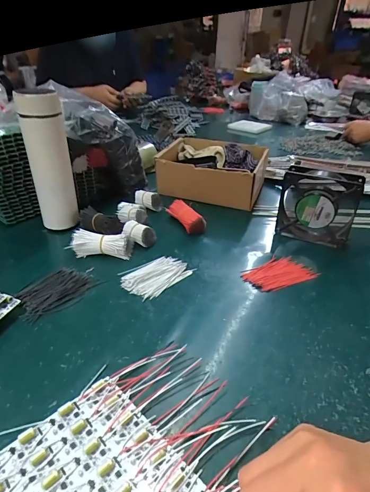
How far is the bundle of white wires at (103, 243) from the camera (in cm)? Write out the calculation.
Endpoints: (70, 242), (132, 250)
Real size ≈ 10.2 cm
Size in pixels = √((132 - 70)² + (250 - 242)²) = 63 px
Focal length ≈ 310 px
Distance from the camera = focal length · real size / size in pixels = 310 · 10.2 / 63 = 50.2 cm
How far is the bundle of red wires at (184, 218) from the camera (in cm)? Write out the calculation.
Endpoints: (172, 202), (203, 232)
Real size ≈ 8.1 cm
Size in pixels = √((203 - 172)² + (232 - 202)²) = 43 px
Distance from the camera = focal length · real size / size in pixels = 310 · 8.1 / 43 = 58.4 cm
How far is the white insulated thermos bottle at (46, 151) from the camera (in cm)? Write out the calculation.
Endpoints: (34, 89), (67, 229)
Real size ≈ 24.4 cm
Size in pixels = √((67 - 34)² + (229 - 89)²) = 144 px
Distance from the camera = focal length · real size / size in pixels = 310 · 24.4 / 144 = 52.5 cm
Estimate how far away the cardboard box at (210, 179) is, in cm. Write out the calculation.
Endpoints: (155, 163), (264, 180)
Real size ≈ 24.8 cm
Size in pixels = √((264 - 155)² + (180 - 163)²) = 110 px
Distance from the camera = focal length · real size / size in pixels = 310 · 24.8 / 110 = 69.9 cm
